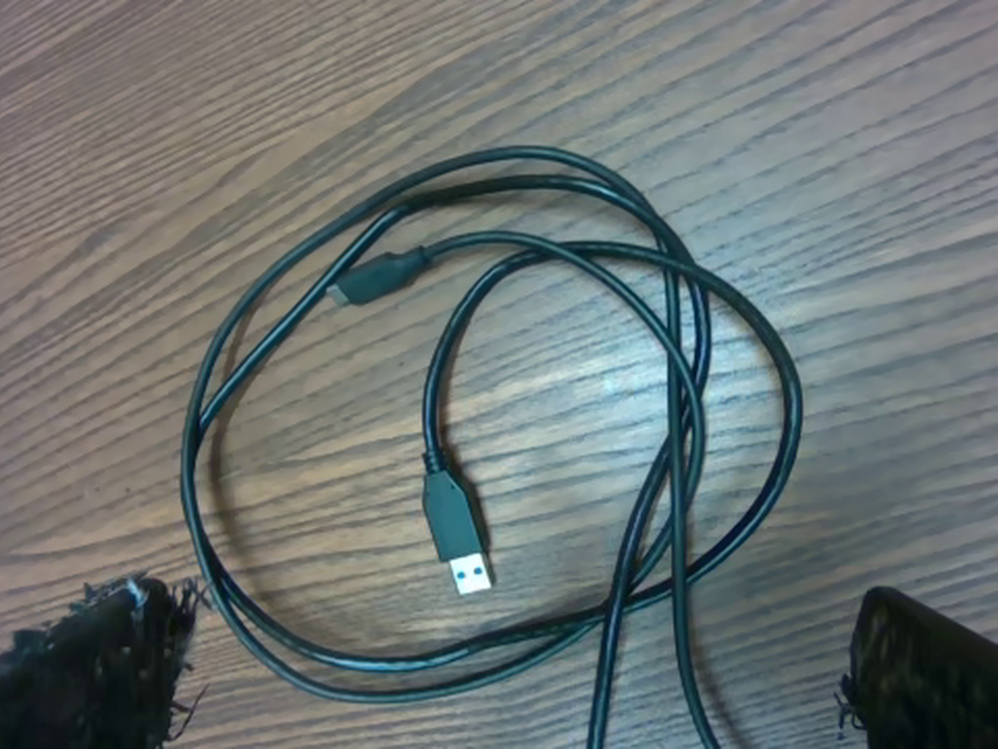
### Tell me whether the jaws would still fall short of the silver-tipped USB plug at <458, 546> once pushed 20cm along their axis.
Nope.

### For the next grasp on the silver-tipped USB plug at <458, 546>, shift left or shift right? Tell me briefly.
My answer: left.

